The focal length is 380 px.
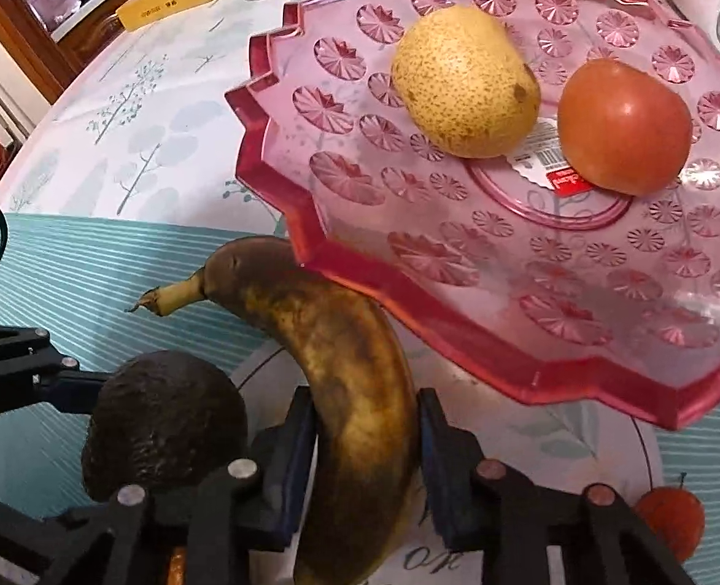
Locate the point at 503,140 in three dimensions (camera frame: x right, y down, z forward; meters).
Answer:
(0.058, -0.062, 0.136)

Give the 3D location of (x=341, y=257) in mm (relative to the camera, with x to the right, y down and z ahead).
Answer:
(-4, -8, 82)

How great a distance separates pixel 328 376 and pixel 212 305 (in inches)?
3.40

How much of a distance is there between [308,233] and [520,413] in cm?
10.0

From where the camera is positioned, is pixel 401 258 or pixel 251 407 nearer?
pixel 401 258

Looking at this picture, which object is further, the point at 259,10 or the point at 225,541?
the point at 259,10

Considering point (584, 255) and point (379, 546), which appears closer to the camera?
point (379, 546)

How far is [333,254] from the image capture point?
0.082 m

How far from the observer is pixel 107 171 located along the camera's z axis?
0.754 ft

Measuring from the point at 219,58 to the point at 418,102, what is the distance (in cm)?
23.3

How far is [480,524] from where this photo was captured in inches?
2.51

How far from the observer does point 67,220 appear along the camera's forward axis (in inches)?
8.61

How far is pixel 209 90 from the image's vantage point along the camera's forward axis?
242mm

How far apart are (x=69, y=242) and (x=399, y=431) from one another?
257 millimetres

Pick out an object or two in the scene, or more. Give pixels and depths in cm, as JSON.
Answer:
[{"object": "tomato", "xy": [624, 129], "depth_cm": 11.4}, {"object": "avocado", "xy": [167, 423], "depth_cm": 9.8}, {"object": "pear", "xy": [464, 80], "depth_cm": 12.1}, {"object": "banana", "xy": [356, 411], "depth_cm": 9.8}, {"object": "pink dish", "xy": [547, 258], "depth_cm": 13.0}]

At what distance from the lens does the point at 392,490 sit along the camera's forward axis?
9.0cm

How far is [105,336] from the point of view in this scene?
17.0 cm

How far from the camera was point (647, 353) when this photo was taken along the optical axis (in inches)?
2.72
